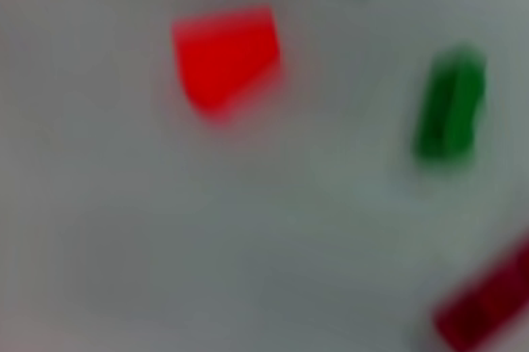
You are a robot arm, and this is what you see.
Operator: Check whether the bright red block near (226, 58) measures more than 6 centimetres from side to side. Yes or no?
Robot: No.
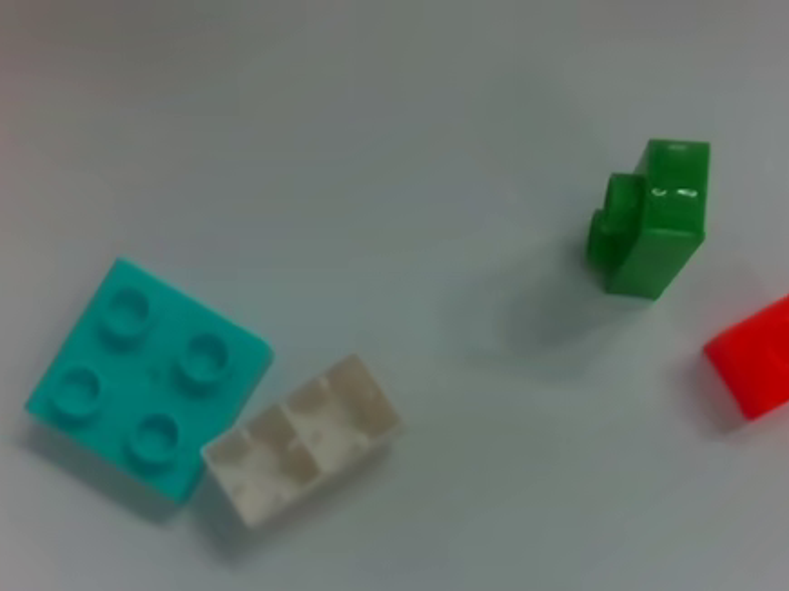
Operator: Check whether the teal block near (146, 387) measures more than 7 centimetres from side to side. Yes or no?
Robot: No.
